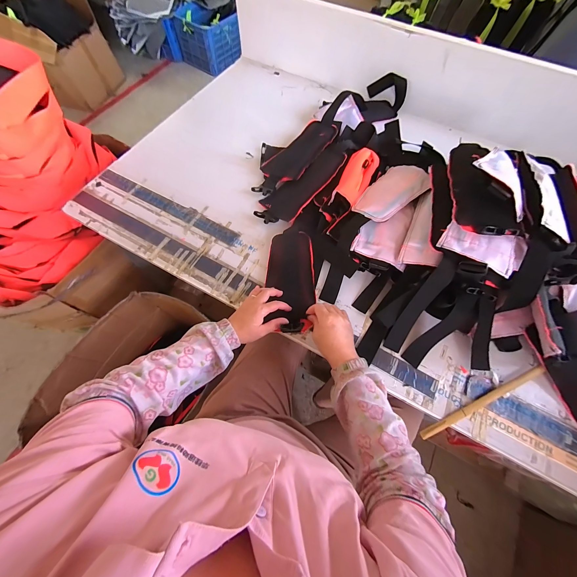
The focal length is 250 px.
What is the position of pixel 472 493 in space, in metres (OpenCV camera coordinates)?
(0.774, 0.863, 1.057)

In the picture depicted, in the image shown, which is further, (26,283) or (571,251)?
(26,283)

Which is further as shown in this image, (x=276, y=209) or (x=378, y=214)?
(x=276, y=209)

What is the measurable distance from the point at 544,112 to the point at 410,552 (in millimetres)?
1141

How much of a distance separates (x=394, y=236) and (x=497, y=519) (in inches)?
50.33

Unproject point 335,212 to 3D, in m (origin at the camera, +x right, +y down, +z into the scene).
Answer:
(0.118, -0.190, 0.623)

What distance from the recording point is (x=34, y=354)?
1.314 m

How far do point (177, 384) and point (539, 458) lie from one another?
0.667 metres

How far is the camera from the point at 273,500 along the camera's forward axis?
0.796 ft

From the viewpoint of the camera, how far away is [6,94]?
59.0 cm

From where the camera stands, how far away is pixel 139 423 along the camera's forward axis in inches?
14.38

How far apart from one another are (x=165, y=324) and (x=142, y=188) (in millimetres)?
660

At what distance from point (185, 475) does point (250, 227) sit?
0.532 m

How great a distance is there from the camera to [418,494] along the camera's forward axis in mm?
315

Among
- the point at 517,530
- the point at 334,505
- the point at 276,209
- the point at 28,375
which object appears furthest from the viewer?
the point at 28,375

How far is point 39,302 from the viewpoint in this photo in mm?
780

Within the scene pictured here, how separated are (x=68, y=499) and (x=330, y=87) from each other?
1.231 meters

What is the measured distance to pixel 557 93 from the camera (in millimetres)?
710

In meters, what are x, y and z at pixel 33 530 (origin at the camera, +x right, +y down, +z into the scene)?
(-0.163, 0.155, 0.161)

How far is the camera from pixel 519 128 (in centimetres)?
80.2

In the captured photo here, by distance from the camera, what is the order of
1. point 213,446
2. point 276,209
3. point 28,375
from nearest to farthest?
1. point 213,446
2. point 276,209
3. point 28,375

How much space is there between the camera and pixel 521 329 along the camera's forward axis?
1.720ft

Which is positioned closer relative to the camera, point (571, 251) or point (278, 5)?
point (571, 251)
